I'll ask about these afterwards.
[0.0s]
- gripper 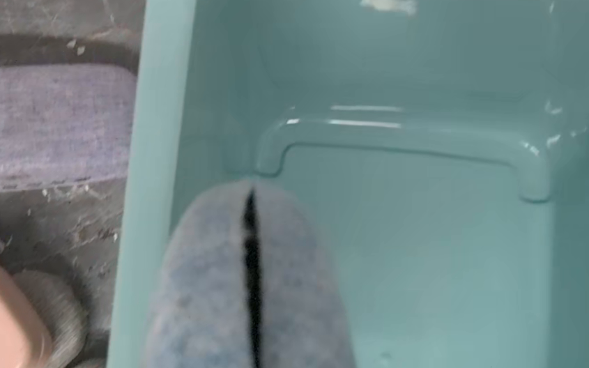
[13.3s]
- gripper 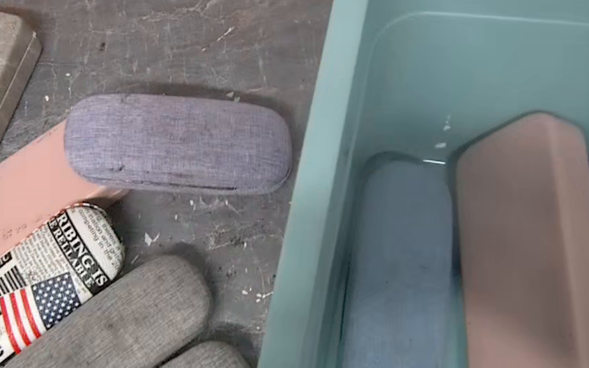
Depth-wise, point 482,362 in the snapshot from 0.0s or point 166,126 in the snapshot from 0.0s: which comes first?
Point 166,126 in the snapshot from 0.0s is nearer the lens.

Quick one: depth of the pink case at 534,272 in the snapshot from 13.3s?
About 25.3 cm from the camera.

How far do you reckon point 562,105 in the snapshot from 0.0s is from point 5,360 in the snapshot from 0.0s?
I'd say 30.5 cm.

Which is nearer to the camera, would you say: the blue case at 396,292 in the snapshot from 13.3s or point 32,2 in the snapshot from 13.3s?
The blue case at 396,292 in the snapshot from 13.3s, it seems.

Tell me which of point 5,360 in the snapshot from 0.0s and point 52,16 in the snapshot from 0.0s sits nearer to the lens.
Point 5,360 in the snapshot from 0.0s, by the look of it.

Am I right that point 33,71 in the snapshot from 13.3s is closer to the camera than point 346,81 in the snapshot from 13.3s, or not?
No.

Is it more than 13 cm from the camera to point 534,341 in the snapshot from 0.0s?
Yes.

